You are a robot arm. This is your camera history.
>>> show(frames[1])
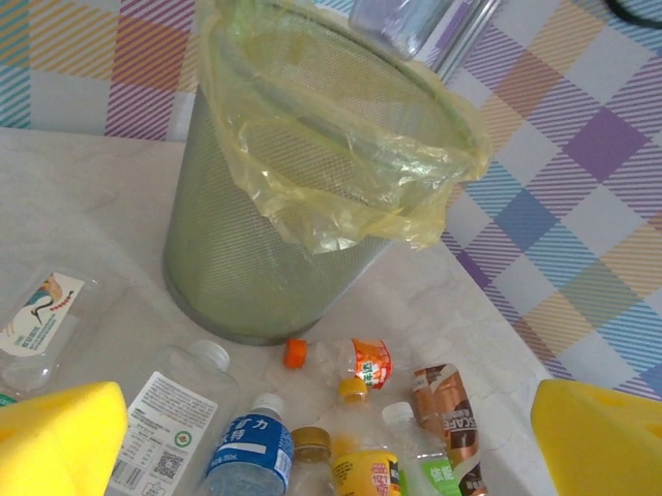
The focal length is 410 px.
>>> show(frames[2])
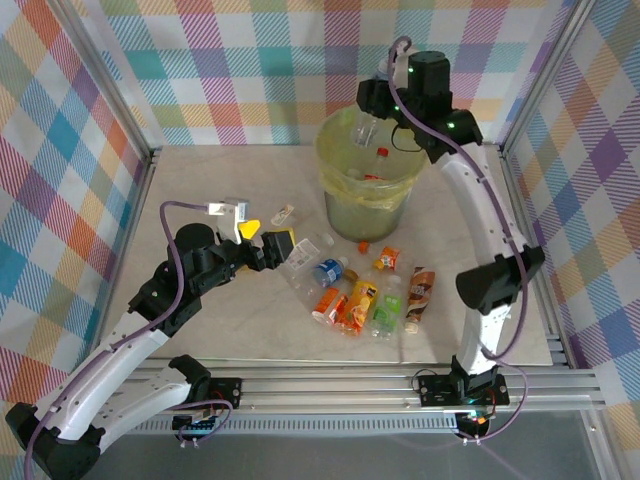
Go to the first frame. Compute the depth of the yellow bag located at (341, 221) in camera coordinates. 29.3 cm
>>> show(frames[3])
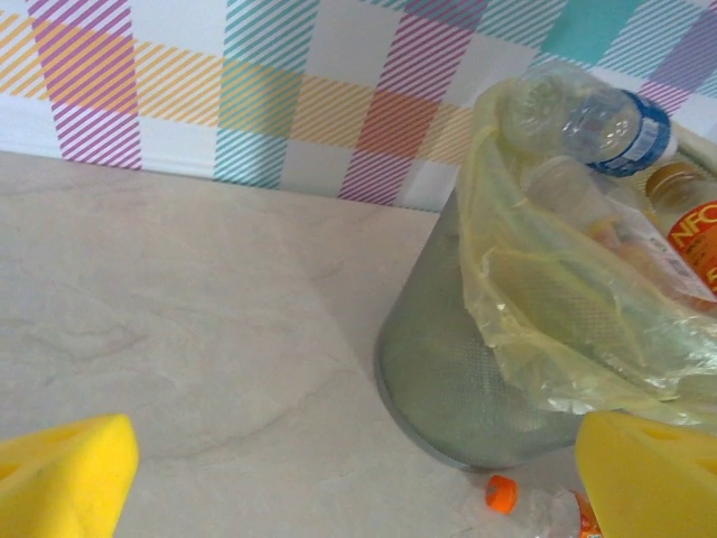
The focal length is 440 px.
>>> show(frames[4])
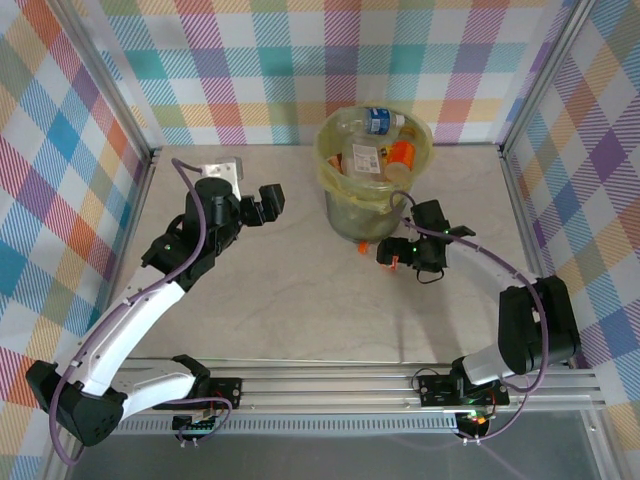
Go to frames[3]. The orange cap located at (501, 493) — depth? 39.7 cm
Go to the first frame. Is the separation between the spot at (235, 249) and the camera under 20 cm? no
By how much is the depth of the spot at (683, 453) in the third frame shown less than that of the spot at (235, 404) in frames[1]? 27.7 cm
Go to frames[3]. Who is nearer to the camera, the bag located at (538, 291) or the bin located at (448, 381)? the bag
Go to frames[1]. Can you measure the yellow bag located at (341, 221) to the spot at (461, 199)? 62.9 cm
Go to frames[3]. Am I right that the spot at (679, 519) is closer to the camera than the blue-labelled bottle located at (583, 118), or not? yes
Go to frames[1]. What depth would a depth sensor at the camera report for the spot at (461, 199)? 85.2 cm
